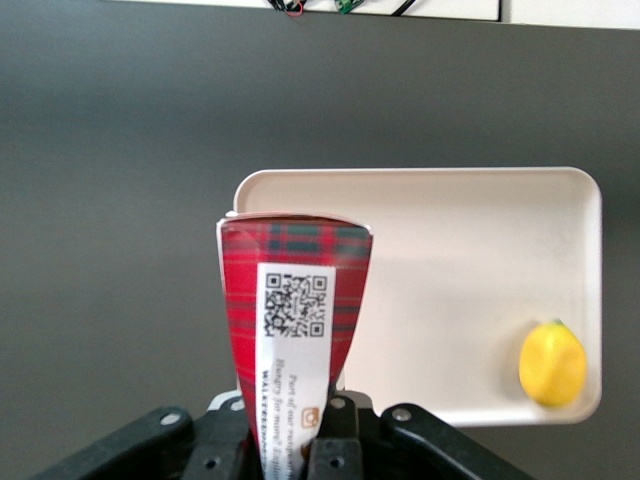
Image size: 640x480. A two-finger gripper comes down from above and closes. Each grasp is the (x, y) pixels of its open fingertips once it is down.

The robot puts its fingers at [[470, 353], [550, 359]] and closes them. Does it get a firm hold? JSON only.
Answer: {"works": false, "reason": "finger_hits_object"}

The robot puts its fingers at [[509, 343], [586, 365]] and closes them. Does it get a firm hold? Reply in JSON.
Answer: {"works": true}

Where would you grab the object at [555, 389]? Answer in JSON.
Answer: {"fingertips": [[502, 393], [582, 391]]}

